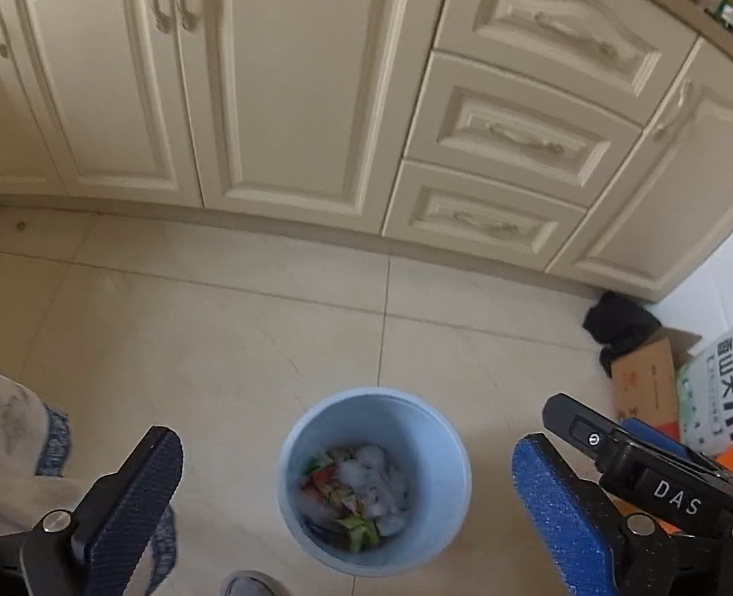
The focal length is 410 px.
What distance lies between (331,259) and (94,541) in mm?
924

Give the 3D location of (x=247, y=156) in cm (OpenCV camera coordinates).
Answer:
(-22.5, -27.4, 77.7)

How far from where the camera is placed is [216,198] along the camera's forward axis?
34.97 inches

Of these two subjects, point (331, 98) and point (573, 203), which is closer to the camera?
point (331, 98)

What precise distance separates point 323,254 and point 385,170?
278 mm

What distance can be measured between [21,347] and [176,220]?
19.21 inches

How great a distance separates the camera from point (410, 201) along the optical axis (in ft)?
2.752

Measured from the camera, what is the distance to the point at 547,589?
65.9 cm

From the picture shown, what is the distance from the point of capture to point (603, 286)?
97.3 cm

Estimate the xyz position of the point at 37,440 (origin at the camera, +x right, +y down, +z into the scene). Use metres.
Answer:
(-0.295, 0.125, 0.290)

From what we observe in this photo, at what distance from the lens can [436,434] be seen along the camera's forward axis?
580 mm

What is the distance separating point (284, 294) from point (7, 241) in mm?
813

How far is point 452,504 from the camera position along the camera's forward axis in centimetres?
54.2

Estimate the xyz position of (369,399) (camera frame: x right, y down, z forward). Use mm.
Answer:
(5, 139, 586)

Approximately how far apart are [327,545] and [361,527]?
0.208 ft

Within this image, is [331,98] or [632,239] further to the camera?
[632,239]

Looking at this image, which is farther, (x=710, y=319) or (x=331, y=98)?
(x=710, y=319)

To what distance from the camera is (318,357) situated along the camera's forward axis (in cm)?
85.4

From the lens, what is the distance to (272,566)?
0.631m

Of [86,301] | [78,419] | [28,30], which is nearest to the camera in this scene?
[28,30]

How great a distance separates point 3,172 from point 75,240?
31.3 centimetres

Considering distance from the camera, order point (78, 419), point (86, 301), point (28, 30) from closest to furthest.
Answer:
point (28, 30), point (78, 419), point (86, 301)

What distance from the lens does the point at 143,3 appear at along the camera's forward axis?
0.488 m
